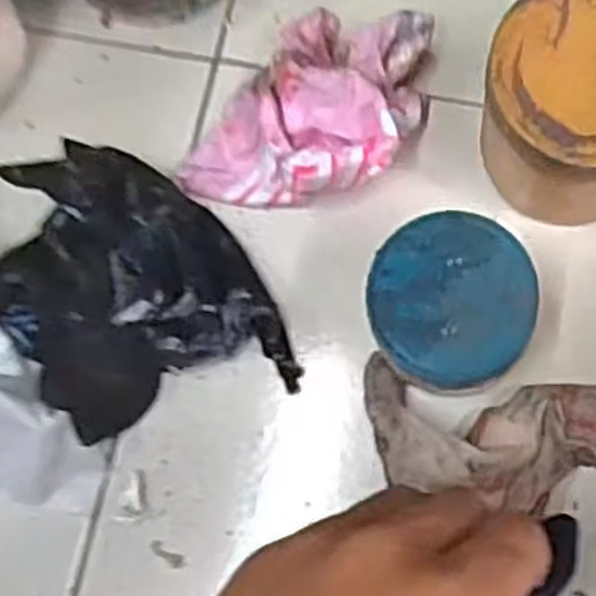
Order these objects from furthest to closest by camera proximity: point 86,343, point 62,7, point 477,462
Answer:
point 62,7 > point 86,343 > point 477,462

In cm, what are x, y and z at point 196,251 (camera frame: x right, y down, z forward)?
(-5.0, -2.4, 49.2)

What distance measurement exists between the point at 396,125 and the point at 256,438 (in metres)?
0.17

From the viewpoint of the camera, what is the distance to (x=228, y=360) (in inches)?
19.44

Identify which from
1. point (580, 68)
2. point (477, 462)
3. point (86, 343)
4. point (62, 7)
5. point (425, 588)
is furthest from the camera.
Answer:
point (62, 7)

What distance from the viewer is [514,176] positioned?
19.15 inches

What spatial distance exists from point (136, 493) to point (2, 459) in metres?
0.07

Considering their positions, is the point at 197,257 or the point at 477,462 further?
the point at 197,257

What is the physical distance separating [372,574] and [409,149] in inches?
11.70

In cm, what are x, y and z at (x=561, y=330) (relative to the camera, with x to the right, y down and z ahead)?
(13.3, 1.7, 47.5)

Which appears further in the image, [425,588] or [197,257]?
[197,257]

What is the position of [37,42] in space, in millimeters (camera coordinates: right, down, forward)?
(-144, -143, 547)

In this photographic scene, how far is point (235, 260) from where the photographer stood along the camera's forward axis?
49.9cm

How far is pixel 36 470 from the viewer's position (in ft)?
1.61

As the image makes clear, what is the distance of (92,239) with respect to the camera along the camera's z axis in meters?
0.49

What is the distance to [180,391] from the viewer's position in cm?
49.8

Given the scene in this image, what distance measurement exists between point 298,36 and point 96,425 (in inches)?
8.69

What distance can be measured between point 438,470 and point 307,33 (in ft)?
0.77

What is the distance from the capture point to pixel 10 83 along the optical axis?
53.6cm

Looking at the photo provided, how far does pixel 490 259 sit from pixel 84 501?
0.24m

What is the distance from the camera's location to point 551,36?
0.39 m

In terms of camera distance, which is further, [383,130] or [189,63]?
[189,63]

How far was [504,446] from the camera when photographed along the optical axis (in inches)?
17.40
